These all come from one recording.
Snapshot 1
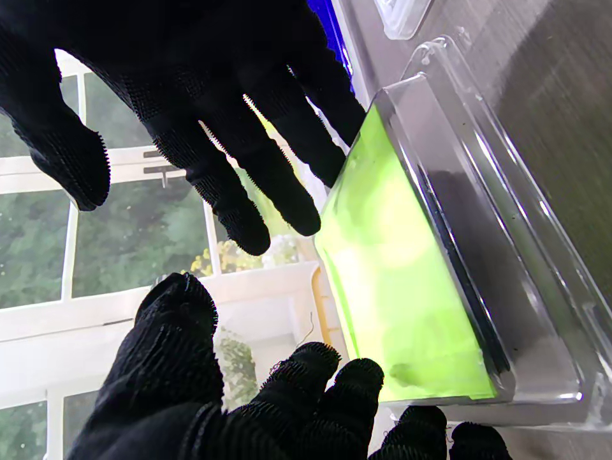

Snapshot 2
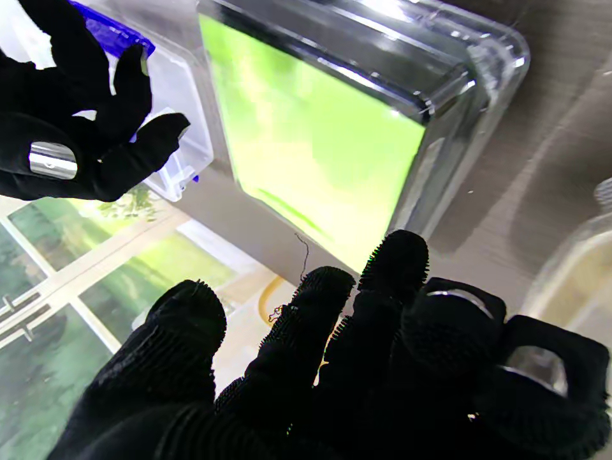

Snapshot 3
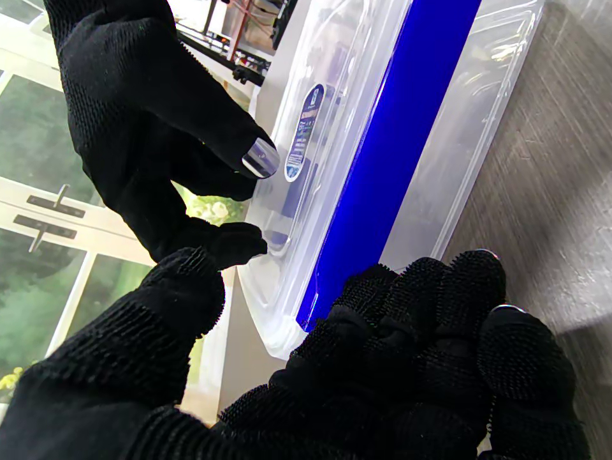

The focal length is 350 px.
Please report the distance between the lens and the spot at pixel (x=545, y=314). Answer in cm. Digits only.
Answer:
11.4
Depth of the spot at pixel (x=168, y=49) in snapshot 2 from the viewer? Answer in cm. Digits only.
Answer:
30.0
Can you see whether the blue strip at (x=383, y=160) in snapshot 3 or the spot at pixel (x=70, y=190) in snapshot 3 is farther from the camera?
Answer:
spot at pixel (x=70, y=190) in snapshot 3
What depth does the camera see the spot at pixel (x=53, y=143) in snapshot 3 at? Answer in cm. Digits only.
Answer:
54.6
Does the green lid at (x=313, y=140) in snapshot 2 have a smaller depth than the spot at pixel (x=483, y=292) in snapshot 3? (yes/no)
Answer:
No.
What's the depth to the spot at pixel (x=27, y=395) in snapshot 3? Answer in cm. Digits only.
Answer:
6.2
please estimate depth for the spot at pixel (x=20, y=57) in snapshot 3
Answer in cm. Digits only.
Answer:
60.9
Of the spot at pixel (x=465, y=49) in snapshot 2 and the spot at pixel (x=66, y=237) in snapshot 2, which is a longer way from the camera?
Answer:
spot at pixel (x=66, y=237) in snapshot 2
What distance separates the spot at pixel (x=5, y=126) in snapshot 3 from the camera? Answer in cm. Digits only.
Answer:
52.1
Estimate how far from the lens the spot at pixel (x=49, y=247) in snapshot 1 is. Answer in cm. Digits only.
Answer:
50.8
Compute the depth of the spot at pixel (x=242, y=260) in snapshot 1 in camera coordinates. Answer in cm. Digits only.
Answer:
54.3
